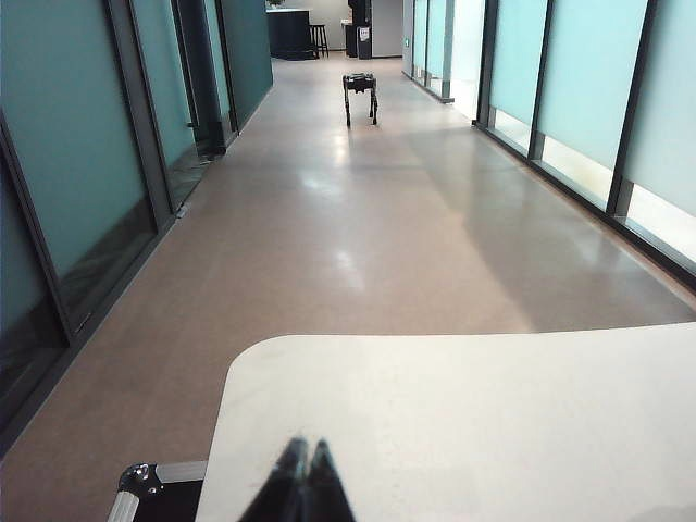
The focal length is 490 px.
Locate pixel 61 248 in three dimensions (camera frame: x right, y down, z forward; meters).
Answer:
(-1.059, -0.051, 1.778)

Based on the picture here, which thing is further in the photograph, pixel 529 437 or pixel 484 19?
pixel 484 19

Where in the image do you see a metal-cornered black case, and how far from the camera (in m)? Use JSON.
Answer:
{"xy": [151, 496], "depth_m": 0.591}

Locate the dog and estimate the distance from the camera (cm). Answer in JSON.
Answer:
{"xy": [360, 83], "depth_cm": 534.2}

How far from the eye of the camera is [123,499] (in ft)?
1.92

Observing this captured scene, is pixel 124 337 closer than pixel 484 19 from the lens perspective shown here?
Yes

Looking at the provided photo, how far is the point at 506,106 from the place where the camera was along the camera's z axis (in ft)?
13.48

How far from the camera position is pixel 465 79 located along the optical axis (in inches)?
198.06

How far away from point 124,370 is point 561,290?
1655 mm

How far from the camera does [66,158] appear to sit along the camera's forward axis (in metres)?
1.83

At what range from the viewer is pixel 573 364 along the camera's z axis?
39.4 centimetres

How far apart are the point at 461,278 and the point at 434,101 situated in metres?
4.33

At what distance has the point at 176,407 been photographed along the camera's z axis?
1.48 m

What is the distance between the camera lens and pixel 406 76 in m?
7.36

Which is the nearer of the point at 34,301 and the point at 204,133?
the point at 34,301

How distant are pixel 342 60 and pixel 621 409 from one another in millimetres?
8155

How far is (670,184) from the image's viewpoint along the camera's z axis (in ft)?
7.04

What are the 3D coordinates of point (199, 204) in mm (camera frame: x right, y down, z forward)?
(-990, -362, 3106)

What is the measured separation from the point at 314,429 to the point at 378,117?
5108 mm
